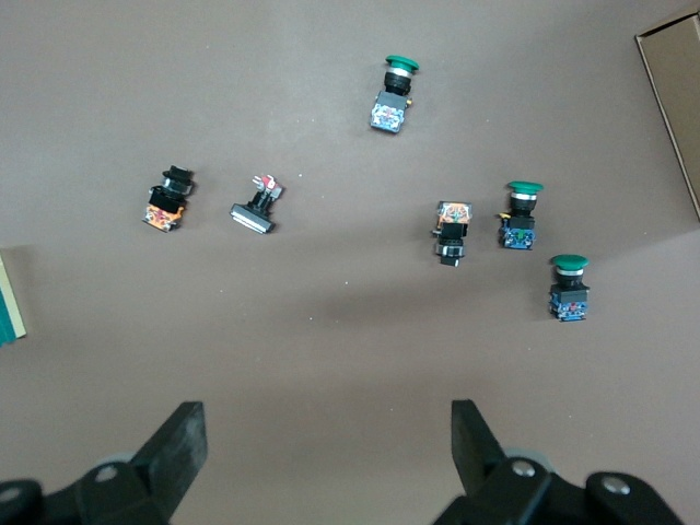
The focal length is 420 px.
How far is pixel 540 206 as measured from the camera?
0.52 m

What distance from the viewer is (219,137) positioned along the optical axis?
509 millimetres

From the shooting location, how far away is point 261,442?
1.973 feet

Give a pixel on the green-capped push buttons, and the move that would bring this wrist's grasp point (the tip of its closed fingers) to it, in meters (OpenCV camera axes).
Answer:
[570, 288], offset (0.277, -0.030, 0.351)

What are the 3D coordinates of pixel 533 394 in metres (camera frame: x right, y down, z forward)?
(0.246, 0.178, 0.574)

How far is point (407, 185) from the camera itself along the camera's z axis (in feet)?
1.69

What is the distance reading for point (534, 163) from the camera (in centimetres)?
50.6

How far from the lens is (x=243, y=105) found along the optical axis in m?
0.50

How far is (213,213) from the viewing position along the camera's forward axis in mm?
530

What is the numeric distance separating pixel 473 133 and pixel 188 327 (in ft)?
1.44

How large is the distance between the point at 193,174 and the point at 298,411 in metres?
0.34

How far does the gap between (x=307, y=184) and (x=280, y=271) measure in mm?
117

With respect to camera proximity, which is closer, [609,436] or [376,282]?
[376,282]

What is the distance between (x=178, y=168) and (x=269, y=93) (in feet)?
0.46

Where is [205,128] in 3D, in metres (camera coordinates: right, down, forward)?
(-0.178, -0.163, 0.507)

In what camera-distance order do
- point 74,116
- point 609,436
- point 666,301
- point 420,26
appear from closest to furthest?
point 420,26, point 74,116, point 666,301, point 609,436

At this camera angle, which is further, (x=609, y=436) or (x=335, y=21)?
(x=609, y=436)

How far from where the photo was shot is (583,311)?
1.698 feet
